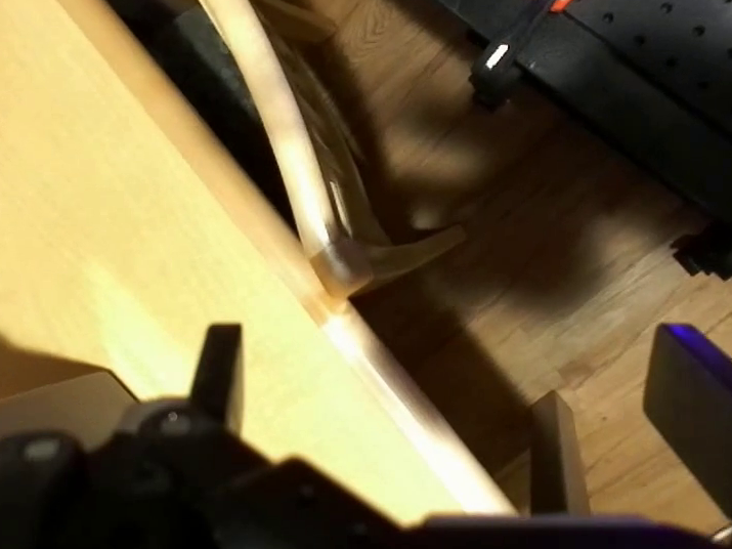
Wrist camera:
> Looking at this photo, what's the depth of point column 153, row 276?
roughly 0.61 m
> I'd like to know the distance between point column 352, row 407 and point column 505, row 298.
roughly 0.74 m
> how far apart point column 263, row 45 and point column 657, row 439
roughly 1.03 m
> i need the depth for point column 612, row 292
roughly 1.24 m
